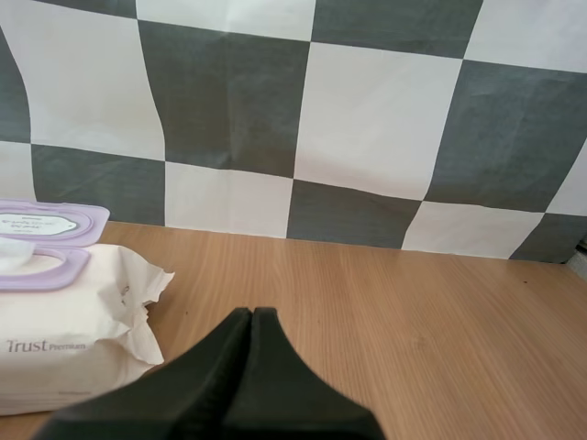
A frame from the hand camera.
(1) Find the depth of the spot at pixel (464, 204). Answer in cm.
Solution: 43.6 cm
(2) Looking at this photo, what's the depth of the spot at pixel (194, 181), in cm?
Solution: 43.6 cm
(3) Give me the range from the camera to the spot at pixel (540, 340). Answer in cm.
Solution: 35.7 cm
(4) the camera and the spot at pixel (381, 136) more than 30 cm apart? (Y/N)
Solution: Y
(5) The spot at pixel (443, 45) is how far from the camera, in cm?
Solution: 34.8 cm
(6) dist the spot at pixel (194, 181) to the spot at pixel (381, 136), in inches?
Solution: 8.9 in
